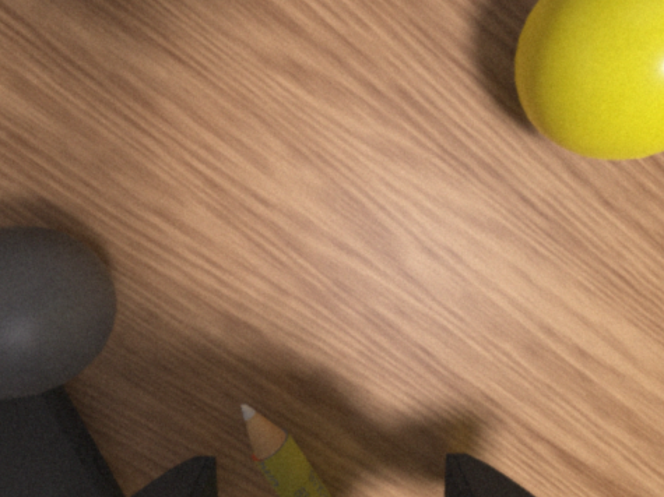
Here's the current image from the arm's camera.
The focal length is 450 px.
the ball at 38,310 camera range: 9.9 cm
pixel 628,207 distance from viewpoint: 13.8 cm
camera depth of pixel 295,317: 14.1 cm
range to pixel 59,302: 10.2 cm
